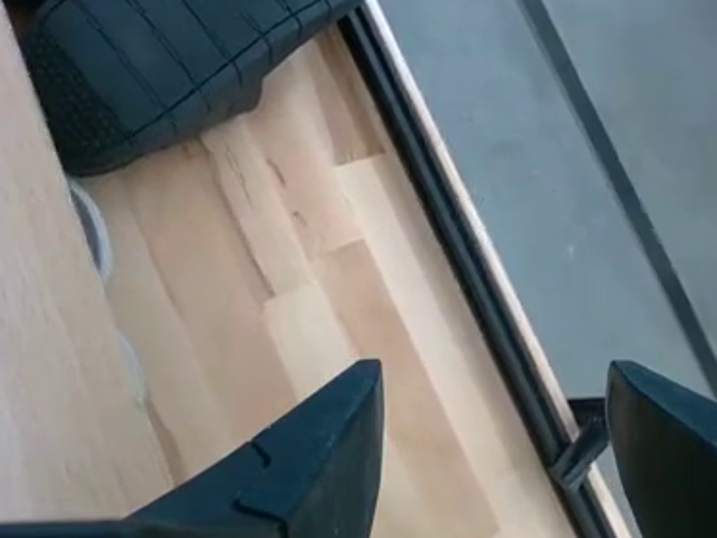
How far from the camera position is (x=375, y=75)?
46.0cm

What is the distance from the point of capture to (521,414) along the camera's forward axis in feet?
1.451

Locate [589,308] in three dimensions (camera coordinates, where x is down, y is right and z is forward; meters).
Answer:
(0.102, 0.596, 1.545)

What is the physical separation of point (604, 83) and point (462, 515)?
167.1 centimetres

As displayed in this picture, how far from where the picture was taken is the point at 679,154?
180.5cm

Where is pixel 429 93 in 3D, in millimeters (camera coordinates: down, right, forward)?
(-435, 180, 1540)

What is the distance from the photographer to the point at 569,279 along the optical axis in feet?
5.067

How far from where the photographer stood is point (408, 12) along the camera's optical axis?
5.202 feet

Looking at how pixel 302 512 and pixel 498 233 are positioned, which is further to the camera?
pixel 498 233

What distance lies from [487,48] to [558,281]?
25.64 inches

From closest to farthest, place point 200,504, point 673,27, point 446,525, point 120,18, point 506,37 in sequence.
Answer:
point 200,504, point 120,18, point 446,525, point 506,37, point 673,27

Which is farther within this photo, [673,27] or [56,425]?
[673,27]

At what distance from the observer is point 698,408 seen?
0.077 metres

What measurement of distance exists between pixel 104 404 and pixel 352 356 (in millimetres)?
207

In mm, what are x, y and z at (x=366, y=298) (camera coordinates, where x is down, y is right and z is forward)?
(20, 7, 428)

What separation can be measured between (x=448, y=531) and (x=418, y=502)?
0.097 ft

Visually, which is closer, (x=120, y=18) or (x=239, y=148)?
(x=120, y=18)

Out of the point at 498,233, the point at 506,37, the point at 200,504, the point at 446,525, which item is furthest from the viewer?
the point at 506,37

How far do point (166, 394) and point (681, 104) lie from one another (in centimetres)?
197.1

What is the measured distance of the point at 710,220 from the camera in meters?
1.779

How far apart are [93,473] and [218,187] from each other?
0.752ft

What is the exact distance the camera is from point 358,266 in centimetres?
43.2

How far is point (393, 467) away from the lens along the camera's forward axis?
0.405 meters
